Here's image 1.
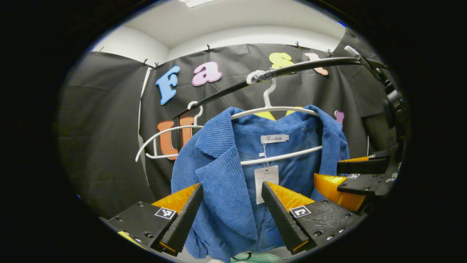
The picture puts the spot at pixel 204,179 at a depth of 15.1 cm.
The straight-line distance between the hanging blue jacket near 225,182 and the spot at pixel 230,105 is 55.8 cm.
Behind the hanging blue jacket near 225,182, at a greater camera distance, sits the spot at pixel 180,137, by 31.9 cm.
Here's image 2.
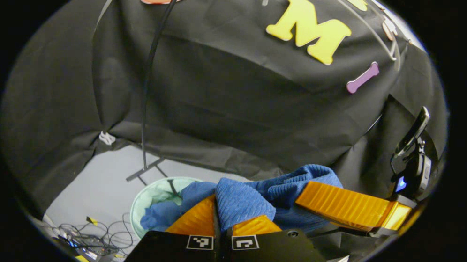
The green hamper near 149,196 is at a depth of 37.7 cm.
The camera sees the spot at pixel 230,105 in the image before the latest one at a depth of 64.2 cm.
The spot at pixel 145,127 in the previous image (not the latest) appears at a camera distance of 67.9 cm.
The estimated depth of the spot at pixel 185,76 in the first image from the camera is 70.1 cm.
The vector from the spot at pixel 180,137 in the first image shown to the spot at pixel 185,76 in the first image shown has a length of 55.1 cm.
